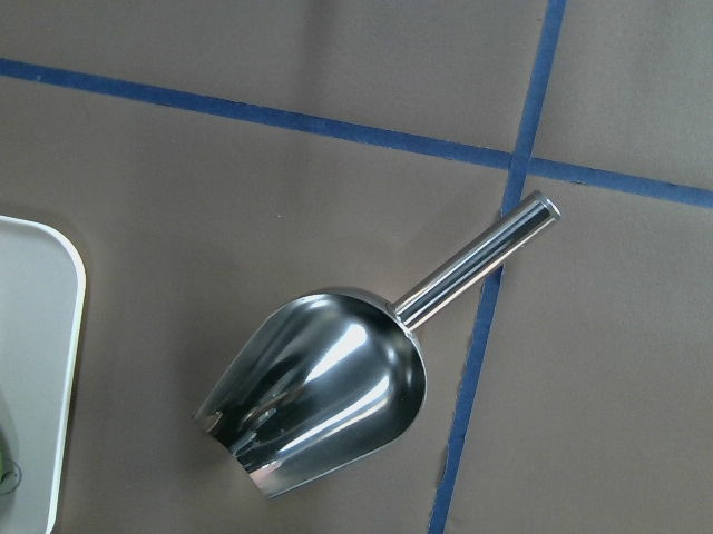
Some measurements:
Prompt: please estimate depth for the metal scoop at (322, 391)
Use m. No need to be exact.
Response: 0.29 m

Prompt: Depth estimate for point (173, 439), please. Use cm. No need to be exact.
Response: 33 cm

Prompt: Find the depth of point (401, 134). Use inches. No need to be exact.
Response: 12 in

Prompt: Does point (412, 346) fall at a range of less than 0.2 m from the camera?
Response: no

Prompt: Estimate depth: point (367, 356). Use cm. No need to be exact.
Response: 28 cm

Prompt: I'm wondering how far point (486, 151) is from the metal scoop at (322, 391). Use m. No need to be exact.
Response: 0.17 m

